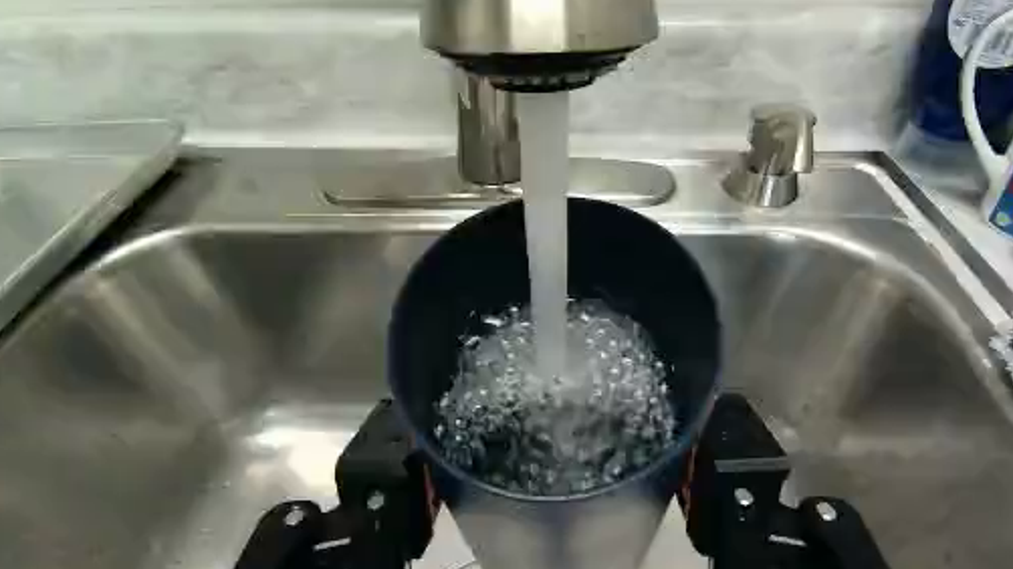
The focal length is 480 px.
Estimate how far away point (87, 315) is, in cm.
30.3
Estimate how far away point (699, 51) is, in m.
0.370
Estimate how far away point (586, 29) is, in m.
0.091
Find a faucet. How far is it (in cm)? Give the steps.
Location: (781, 130)
Opposite edges: (749, 145), (810, 171)
Span in pixels = √((810 − 749)² + (171 − 145)²) = 66 px
Physical span ≈ 4.4 cm
Distance = focal length × physical span ÷ span in pixels = 480 × 4.4 ÷ 66 = 32.0 cm
